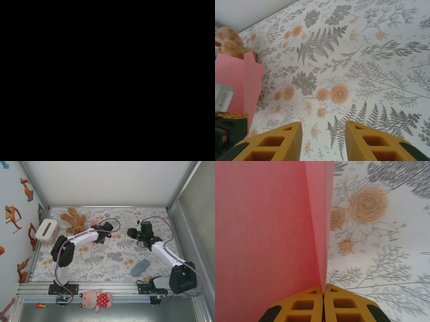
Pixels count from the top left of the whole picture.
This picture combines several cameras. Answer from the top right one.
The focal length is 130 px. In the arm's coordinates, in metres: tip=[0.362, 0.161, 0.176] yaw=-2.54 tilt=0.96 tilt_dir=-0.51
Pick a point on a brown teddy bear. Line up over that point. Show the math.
Brown teddy bear: pixel (228, 42)
Where the gripper would land: (375, 129)
Offset right in the picture: about -0.353 m
Offset up in the picture: about 0.244 m
Picture right, in the arm's axes = (cos(yaw), sin(yaw)) = (cos(-2.54), sin(-2.54)) = (-0.824, -0.566)
Picture up, in the arm's axes = (-sin(yaw), cos(yaw)) = (0.566, -0.824)
Move = offset right * picture right + offset up * picture up = -0.353 * (-0.824, -0.566) + 0.244 * (0.566, -0.824) = (0.429, -0.001) m
Target = tip + move = (0.362, 0.161) + (0.429, -0.001) = (0.791, 0.160) m
Length of the move = sqrt(0.429^2 + (-0.001)^2) = 0.429 m
Lined up before moving (within 0.02 m)? 0.429 >= 0.02, so no
